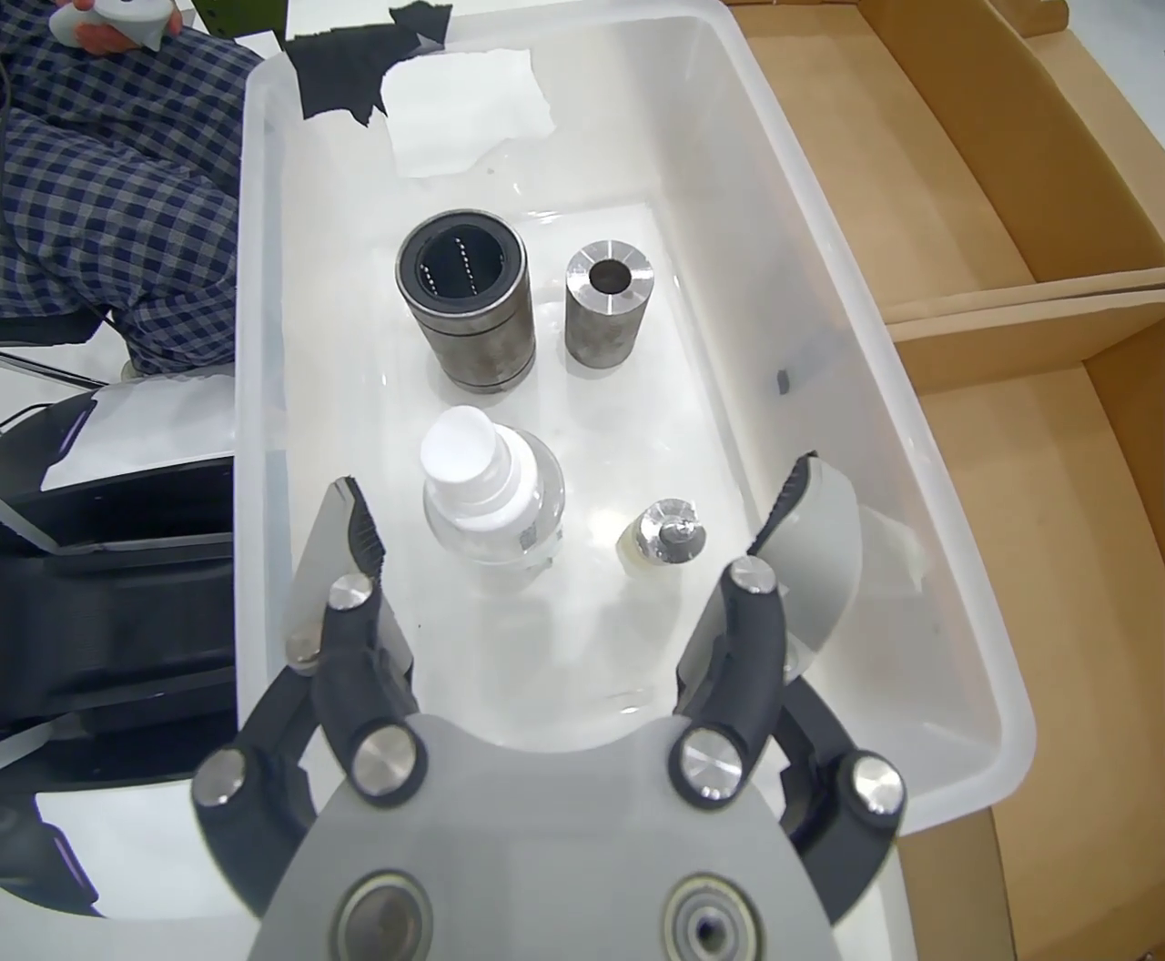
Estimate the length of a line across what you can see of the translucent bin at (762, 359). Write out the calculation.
Physical span ≈ 19.6 cm
Opposite edges: (238, 414), (922, 414)
Span in pixels = 922 - 238 = 684 px
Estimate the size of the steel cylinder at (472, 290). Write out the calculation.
Physical span ≈ 8.0 cm
Opposite edges: (436, 217), (518, 381)
Span in pixels = sqrt((518 - 436)^2 + (381 - 217)^2) = 183 px
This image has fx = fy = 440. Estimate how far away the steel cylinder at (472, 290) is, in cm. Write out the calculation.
Depth = focal length * physical span / span in pixels = 440 * 8.0 / 183 = 19.2 cm
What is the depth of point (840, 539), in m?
0.086
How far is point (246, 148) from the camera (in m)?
0.150
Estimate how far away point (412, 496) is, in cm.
21.4
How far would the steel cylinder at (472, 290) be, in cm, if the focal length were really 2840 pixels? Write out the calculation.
Depth = focal length * physical span / span in pixels = 2840 * 8.0 / 183 = 124.2 cm
